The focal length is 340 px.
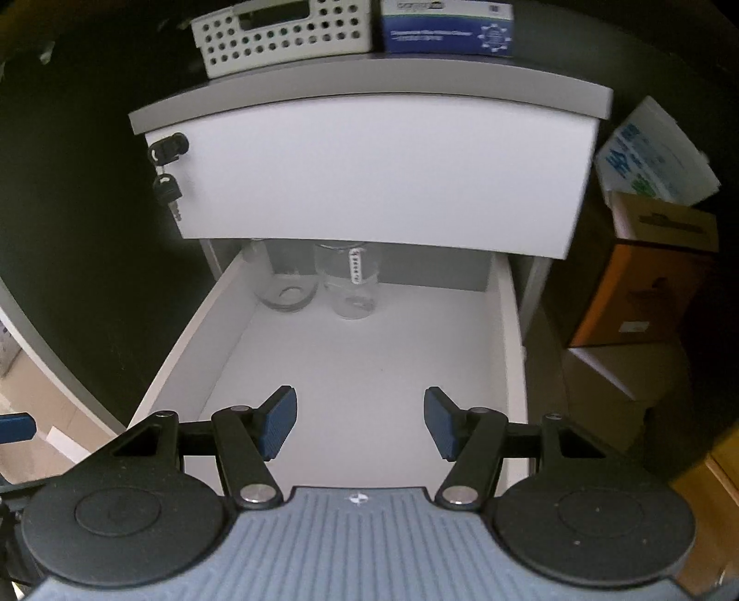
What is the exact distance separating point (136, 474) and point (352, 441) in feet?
0.909

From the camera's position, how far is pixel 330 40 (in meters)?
0.275

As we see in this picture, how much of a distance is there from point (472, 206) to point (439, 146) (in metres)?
0.058

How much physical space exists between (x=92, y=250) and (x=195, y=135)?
0.811ft

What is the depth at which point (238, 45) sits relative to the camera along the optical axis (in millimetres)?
278

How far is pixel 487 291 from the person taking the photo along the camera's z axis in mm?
412

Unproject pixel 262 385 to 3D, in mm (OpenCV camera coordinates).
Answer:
(-108, 81, 363)

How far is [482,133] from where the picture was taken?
215 mm

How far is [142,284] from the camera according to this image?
0.471 metres

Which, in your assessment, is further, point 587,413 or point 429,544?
point 587,413

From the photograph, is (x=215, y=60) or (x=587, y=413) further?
(x=587, y=413)

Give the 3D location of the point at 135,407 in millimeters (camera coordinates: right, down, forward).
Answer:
(-360, 151, 451)

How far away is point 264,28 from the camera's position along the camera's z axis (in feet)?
0.869

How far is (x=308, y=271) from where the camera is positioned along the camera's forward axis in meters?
0.449

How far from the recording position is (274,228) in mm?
319

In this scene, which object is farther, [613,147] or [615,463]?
[613,147]

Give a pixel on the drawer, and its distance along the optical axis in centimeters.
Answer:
(184,361), 31.0 centimeters

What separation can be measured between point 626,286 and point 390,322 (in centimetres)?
54.6
